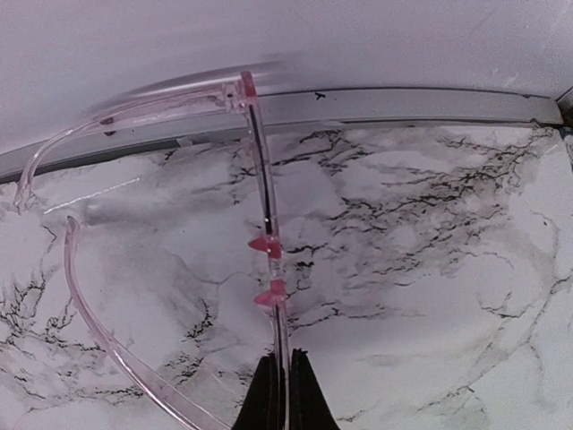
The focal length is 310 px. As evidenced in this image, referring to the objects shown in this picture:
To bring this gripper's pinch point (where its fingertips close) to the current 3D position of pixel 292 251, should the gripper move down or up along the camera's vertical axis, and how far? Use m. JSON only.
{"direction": "up", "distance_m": 0.035}

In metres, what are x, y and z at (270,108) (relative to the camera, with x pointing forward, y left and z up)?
(0.151, 0.004, 0.053)

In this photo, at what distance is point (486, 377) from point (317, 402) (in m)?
0.106

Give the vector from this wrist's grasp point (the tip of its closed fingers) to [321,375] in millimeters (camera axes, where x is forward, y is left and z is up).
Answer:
(25, -17, -18)

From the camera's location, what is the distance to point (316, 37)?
0.121 m

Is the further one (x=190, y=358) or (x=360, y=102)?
(x=360, y=102)

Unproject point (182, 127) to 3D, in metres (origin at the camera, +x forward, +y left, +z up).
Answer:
(0.151, 0.050, 0.044)

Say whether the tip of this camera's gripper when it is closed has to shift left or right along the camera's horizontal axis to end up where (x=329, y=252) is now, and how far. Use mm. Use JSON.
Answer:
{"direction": "right", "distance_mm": 21}

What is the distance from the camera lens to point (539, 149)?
0.445ft

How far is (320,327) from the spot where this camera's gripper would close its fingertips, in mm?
35

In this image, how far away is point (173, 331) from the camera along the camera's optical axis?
12.7 cm

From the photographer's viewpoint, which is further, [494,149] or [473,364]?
[494,149]

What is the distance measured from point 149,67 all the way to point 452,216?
0.529 ft

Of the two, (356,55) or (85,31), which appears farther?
(356,55)

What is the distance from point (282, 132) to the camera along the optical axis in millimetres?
147

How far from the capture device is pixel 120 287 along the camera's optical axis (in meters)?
0.134

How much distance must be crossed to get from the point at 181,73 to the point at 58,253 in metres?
0.117

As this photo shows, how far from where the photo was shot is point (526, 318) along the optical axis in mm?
115

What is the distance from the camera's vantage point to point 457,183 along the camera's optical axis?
0.135 metres

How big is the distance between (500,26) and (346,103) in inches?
3.61

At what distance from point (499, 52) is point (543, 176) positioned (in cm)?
7.4

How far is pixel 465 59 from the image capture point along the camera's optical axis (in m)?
0.129

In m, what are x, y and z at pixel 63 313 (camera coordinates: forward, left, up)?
(0.132, 0.116, -0.054)

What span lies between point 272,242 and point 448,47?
0.129 m

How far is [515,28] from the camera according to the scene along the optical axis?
0.101 metres
